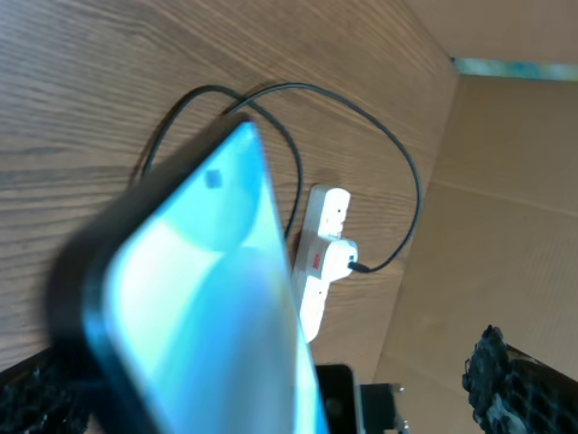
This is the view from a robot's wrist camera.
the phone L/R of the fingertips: left
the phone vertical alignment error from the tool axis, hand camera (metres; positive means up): +0.035
